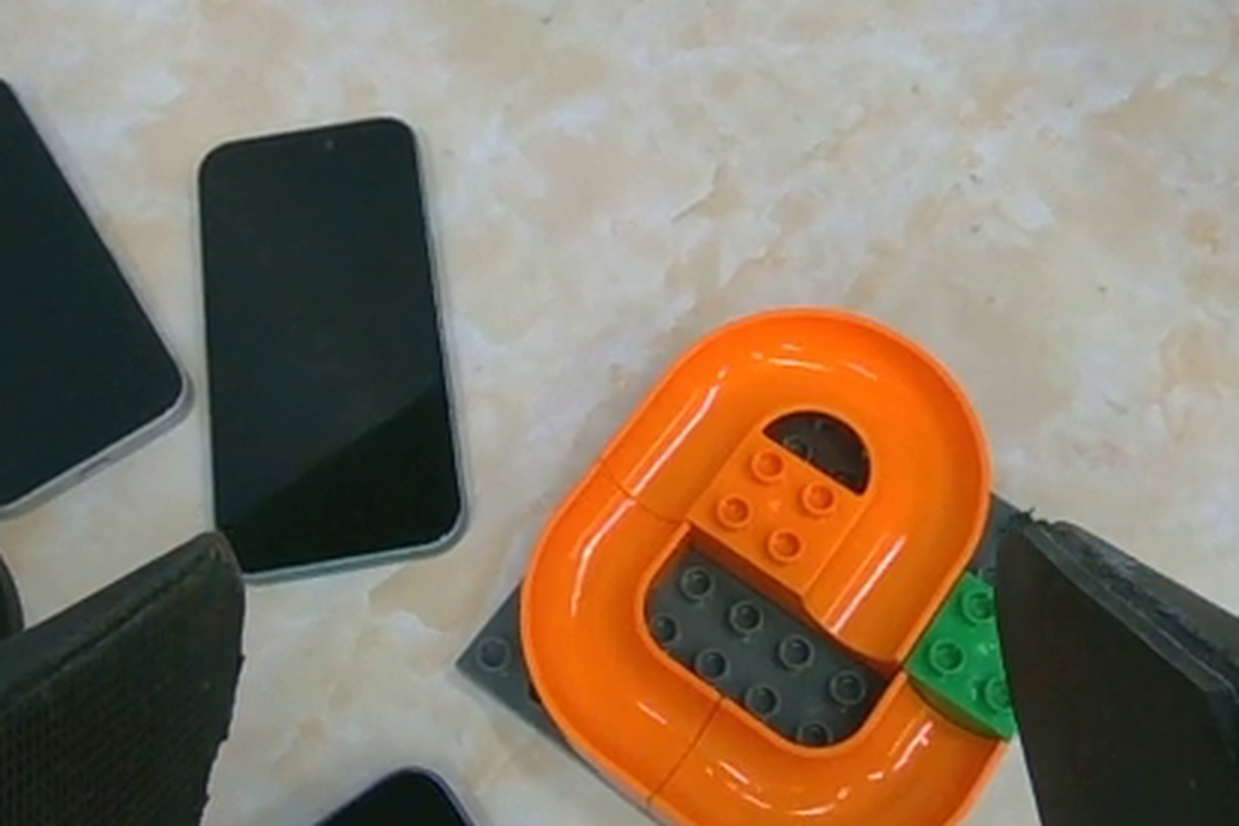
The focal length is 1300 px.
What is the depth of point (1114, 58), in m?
0.442
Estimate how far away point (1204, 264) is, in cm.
40.6
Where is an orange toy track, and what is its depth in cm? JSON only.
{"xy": [812, 815], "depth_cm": 31.3}
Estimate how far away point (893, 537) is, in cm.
33.9
